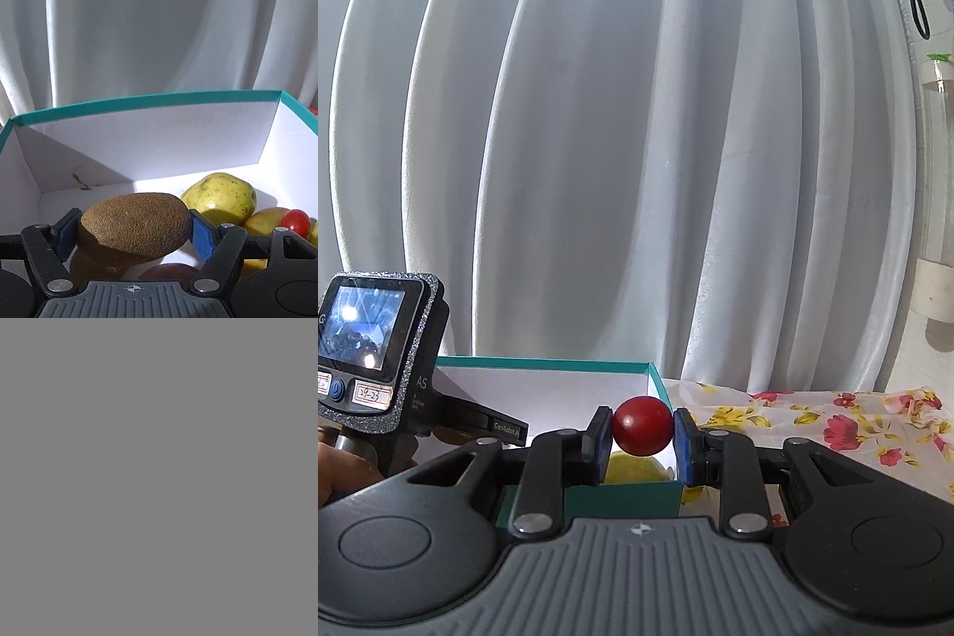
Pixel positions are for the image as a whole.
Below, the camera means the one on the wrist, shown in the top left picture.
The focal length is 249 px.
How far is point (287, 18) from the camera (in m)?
0.30
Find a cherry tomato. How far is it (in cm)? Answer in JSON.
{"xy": [296, 223], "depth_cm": 14.7}
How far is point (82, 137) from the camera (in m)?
0.24
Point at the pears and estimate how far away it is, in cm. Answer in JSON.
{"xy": [218, 197], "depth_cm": 19.7}
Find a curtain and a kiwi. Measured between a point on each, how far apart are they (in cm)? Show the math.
Curtain: pixel (132, 18), depth ≈ 29.7 cm
Kiwi: pixel (134, 228), depth ≈ 11.9 cm
Difference in the image plane ≈ 21.8 cm
Depth difference = 29.7 - 11.9 = 17.8 cm
Distance = sqrt(difference in the image plane^2 + depth difference^2) = sqrt(21.8^2 + 17.8^2) = 28.1 cm
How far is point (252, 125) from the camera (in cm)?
25.3
